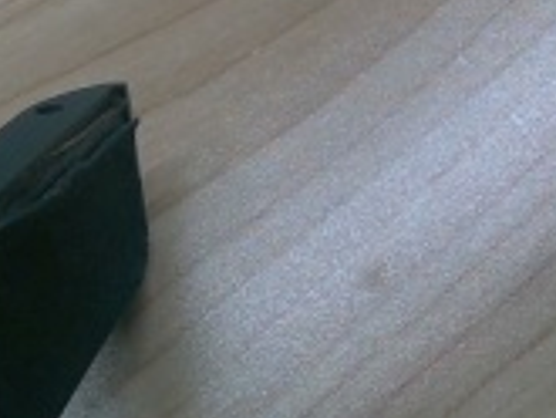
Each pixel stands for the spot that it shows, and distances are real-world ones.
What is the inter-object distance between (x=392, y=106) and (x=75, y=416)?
60 mm

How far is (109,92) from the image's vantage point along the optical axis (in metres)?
0.089

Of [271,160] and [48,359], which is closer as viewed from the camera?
[48,359]

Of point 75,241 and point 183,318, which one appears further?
point 183,318

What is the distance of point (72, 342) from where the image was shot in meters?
0.082

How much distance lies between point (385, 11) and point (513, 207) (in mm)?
38

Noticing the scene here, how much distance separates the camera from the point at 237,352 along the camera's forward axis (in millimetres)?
100

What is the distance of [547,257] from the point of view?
9.8 cm

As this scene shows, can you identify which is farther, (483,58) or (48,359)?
(483,58)

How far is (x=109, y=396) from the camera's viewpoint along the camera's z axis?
0.331ft

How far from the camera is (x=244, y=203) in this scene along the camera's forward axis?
0.107 meters

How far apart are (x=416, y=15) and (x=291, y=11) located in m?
0.020

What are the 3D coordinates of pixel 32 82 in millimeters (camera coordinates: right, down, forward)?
(-37, -20, 117)

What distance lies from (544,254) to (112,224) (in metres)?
0.057

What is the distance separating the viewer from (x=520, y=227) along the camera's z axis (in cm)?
10.0

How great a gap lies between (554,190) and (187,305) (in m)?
0.054

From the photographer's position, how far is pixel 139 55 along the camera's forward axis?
0.117 meters

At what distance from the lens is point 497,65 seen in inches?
4.28

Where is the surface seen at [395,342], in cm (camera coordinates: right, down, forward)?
(1.6, 1.8, 9.8)

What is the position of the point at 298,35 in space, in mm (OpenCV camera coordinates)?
(3, -27, 114)

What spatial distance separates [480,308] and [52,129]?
0.189ft
